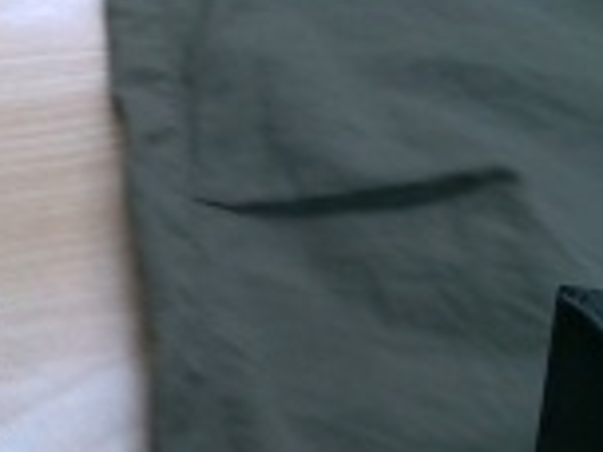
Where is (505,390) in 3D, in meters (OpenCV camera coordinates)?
(0.042, 0.035, 0.185)

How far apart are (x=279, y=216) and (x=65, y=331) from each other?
5.5cm

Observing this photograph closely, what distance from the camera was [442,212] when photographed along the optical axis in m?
0.205

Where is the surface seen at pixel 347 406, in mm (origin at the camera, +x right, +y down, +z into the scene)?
(9, 37, 177)

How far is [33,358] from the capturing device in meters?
0.169

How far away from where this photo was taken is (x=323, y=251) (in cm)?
19.6

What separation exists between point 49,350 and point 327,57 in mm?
105

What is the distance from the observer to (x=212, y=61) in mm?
213

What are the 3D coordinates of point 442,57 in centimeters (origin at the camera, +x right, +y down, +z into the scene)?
(3.6, -4.4, 23.7)

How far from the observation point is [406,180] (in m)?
0.206

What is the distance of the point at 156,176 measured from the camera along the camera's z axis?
0.193 metres

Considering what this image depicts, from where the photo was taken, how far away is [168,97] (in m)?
0.207

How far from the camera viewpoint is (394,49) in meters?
0.236

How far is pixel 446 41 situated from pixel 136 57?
84mm

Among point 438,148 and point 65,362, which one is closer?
point 65,362

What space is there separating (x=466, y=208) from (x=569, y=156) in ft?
0.123

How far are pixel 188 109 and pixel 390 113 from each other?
0.166 ft

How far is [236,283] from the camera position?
0.614 feet

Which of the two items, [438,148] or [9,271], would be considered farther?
[438,148]

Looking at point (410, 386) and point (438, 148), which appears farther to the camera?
point (438, 148)

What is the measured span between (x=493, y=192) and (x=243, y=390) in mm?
79
